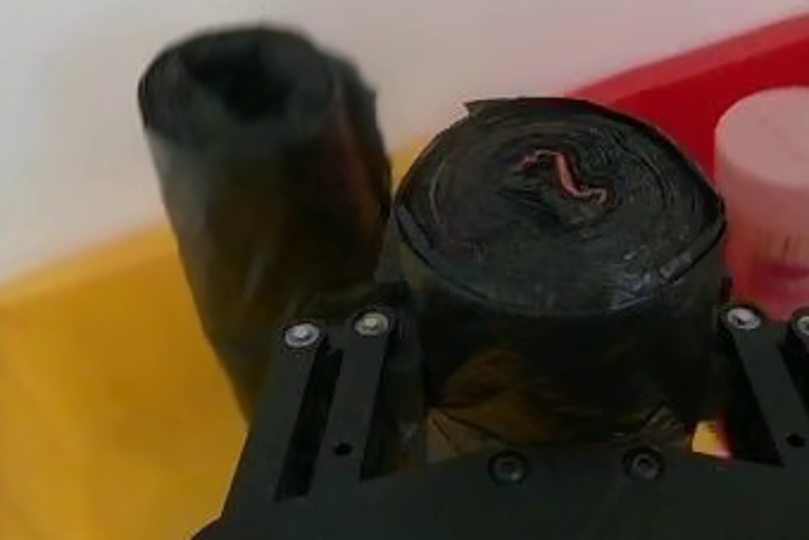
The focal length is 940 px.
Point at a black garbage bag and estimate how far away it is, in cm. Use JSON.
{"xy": [555, 236], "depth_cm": 14.6}
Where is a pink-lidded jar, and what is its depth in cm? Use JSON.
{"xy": [798, 148], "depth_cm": 29.6}
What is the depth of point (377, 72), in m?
0.312
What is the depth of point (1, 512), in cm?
25.2
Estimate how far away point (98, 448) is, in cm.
31.7
